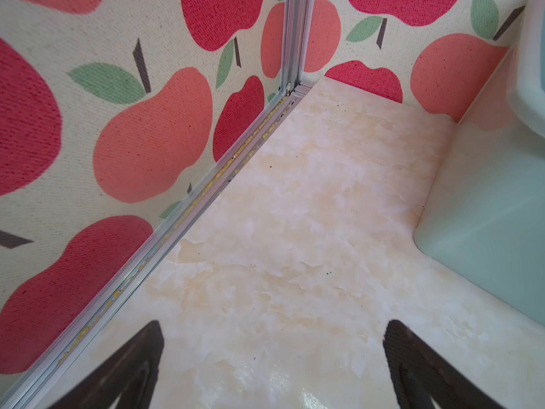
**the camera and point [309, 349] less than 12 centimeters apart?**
no

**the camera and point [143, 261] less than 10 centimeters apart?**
no

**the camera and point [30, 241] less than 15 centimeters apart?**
no

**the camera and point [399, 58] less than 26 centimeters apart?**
no

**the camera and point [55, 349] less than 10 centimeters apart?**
no

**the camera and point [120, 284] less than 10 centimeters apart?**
no

